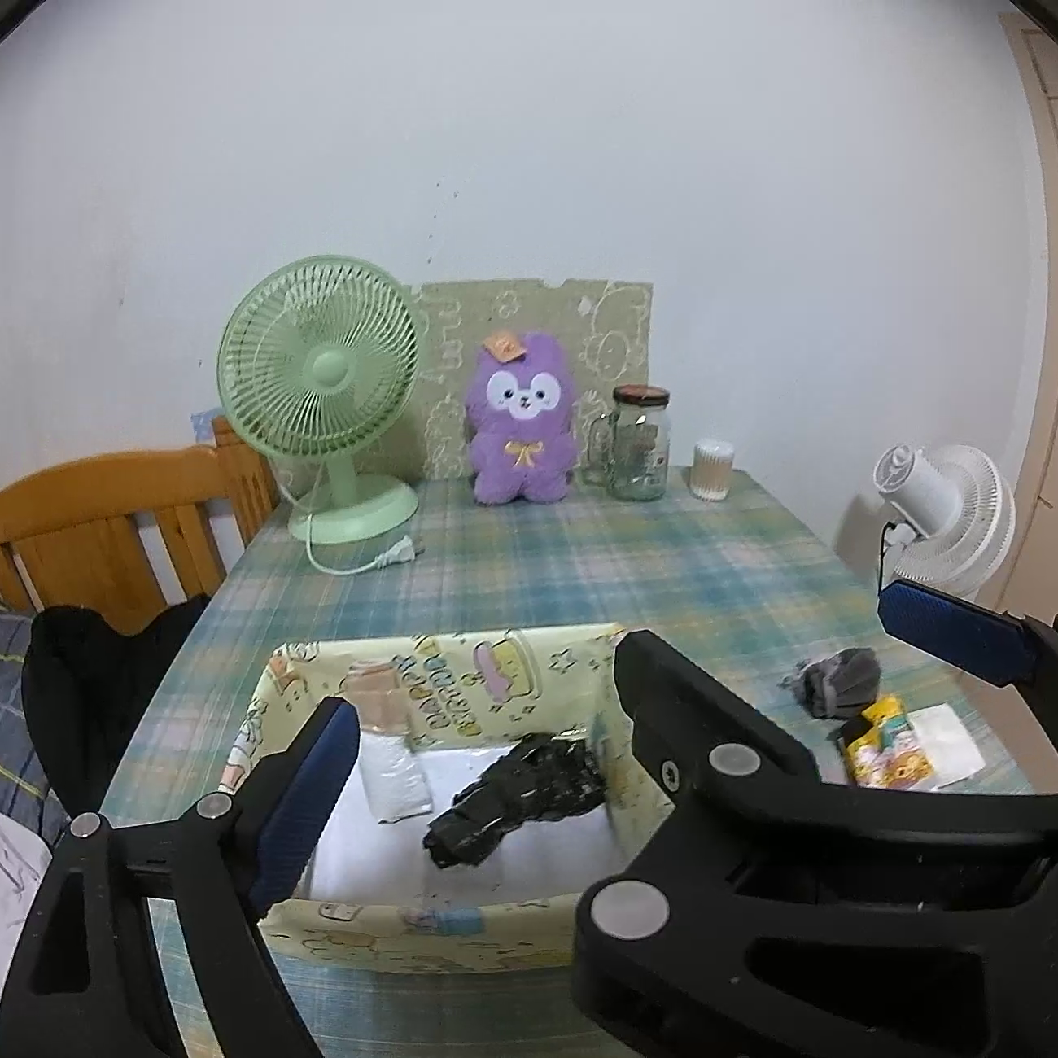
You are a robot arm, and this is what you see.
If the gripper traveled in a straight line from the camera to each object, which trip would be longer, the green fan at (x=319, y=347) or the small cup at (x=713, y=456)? the small cup
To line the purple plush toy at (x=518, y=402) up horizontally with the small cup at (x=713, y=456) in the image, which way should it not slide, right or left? left
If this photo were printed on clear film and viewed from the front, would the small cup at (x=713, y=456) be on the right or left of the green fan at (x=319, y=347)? right
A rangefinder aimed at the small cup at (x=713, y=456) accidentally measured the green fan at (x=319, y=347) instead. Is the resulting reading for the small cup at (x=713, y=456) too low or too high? too low
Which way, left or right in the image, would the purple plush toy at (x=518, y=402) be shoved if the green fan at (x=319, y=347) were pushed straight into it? right
